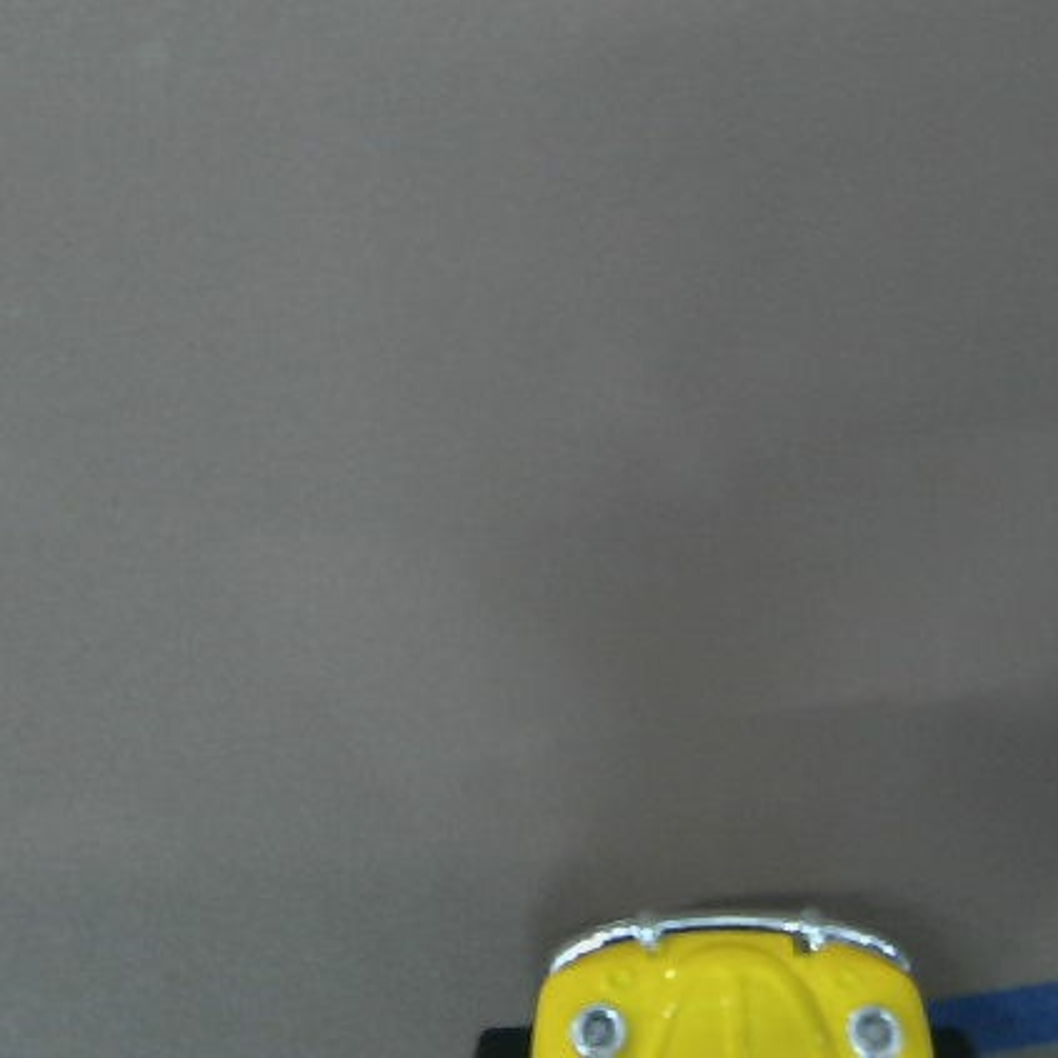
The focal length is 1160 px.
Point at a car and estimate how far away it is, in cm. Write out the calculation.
Position in the image: (694, 984)
Edges: (544, 985), (914, 985)
Size in pixels = 914 − 544 = 370 px
True size ≈ 4.4 cm
Depth = focal length × true size / size in pixels = 1160 × 4.4 / 370 = 13.8 cm
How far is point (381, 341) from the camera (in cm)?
14.4
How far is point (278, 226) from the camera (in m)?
0.14
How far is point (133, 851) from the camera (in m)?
0.15
